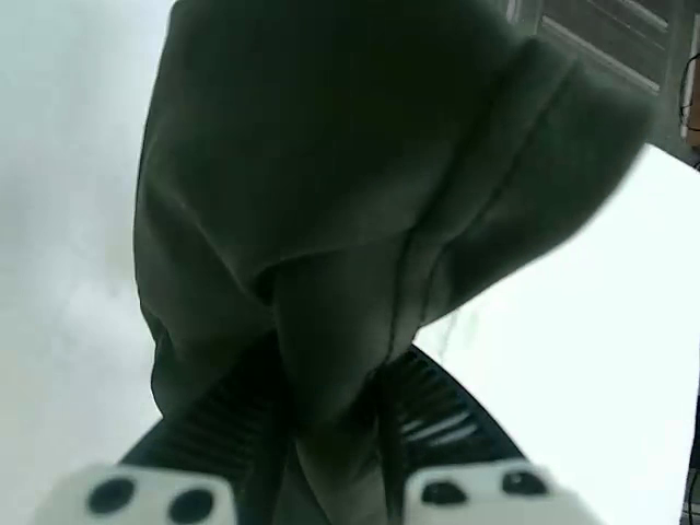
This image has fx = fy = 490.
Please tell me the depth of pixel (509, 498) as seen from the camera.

~73mm.

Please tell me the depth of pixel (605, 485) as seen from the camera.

~388mm.

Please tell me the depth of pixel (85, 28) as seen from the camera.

~292mm.

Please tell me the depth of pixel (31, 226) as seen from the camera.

~270mm.

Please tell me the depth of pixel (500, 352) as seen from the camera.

~369mm.

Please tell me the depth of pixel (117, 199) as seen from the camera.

~287mm.

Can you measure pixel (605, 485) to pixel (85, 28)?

~483mm.

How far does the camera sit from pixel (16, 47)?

~278mm.

